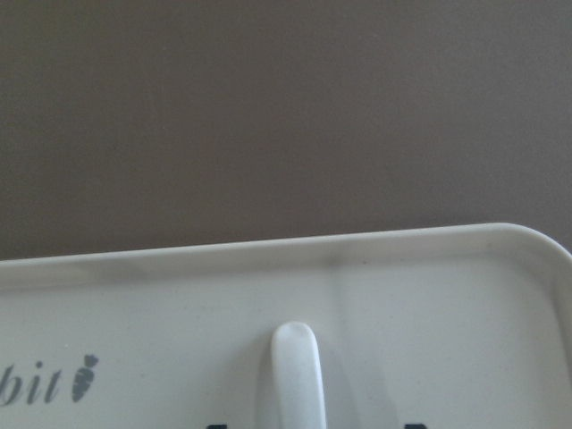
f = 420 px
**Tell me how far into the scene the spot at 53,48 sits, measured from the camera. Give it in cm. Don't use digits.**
Nineteen centimetres

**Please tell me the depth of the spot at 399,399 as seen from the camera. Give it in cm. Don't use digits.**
Sixteen centimetres

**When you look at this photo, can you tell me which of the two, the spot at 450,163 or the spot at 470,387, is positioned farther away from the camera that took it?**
The spot at 450,163

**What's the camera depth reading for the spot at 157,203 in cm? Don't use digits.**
Eighteen centimetres

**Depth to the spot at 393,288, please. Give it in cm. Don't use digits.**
Seventeen centimetres

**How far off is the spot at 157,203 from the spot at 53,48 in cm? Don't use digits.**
Nine centimetres

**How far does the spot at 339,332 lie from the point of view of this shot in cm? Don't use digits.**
Sixteen centimetres

